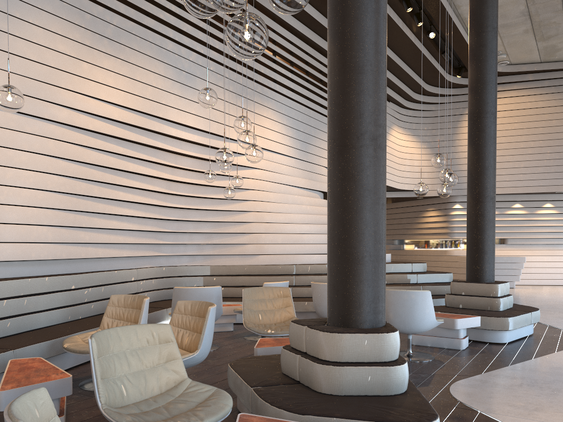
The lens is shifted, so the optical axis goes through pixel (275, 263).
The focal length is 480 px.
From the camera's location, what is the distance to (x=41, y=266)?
17.0ft

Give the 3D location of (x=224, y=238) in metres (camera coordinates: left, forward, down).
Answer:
(0.84, 7.98, -0.42)

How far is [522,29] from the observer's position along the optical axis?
435 inches

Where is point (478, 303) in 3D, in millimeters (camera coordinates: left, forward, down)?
(-2731, 6529, 541)

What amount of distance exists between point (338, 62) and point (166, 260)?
5257 millimetres

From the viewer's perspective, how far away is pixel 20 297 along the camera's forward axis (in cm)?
470

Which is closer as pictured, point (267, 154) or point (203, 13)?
point (203, 13)

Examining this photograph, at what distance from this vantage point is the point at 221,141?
7.34 meters

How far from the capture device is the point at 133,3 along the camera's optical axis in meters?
5.83

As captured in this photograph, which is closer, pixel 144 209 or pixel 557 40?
pixel 144 209

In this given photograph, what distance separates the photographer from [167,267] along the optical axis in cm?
763

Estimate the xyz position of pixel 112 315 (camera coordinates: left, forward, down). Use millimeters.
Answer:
(1543, 4593, 495)

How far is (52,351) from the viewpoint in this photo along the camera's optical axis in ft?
14.6

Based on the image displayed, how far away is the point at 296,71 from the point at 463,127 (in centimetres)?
710

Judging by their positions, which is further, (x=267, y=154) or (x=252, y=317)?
(x=267, y=154)

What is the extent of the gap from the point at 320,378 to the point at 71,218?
377 cm

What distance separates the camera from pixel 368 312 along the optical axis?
2.98 metres

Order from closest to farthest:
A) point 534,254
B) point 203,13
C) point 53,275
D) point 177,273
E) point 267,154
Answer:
1. point 203,13
2. point 53,275
3. point 177,273
4. point 267,154
5. point 534,254

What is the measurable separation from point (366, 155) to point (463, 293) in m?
4.44

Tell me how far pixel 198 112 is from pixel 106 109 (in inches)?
61.5

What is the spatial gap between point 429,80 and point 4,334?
40.9 feet

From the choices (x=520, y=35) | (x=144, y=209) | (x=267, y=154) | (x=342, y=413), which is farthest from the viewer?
(x=520, y=35)

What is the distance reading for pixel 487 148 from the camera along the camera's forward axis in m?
6.63
